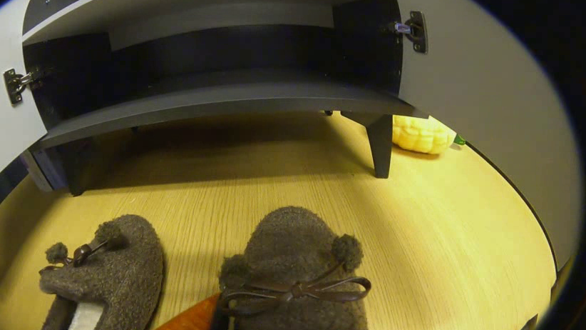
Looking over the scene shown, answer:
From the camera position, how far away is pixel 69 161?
0.740ft

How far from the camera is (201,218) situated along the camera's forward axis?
227mm

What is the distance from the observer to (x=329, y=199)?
0.269 meters

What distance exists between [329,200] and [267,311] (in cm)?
18.7

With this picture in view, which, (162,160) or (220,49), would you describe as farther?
(220,49)

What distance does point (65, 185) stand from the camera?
0.857 ft

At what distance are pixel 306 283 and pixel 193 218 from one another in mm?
167

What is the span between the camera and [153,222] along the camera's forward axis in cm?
21.5

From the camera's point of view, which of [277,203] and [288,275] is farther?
[277,203]

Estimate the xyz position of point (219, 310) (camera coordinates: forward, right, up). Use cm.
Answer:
(9.7, -3.7, -9.0)

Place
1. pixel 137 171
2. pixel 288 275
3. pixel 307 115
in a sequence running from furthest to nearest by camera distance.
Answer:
pixel 307 115
pixel 137 171
pixel 288 275

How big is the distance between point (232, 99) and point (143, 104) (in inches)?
4.50

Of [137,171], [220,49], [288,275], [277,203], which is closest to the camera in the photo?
[288,275]

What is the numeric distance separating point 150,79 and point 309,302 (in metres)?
0.521

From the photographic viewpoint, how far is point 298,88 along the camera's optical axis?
0.836 ft

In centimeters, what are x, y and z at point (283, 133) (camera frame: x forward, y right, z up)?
(42.2, -1.6, 6.5)

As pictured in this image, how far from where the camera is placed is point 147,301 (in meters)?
0.111

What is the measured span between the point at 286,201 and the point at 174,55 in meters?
0.410

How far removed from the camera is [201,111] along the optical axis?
20.3cm

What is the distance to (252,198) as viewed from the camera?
0.860 feet

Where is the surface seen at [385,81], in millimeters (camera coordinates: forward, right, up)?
(261, 124, 124)

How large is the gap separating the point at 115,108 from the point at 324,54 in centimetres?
40.7

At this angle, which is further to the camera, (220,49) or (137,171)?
(220,49)
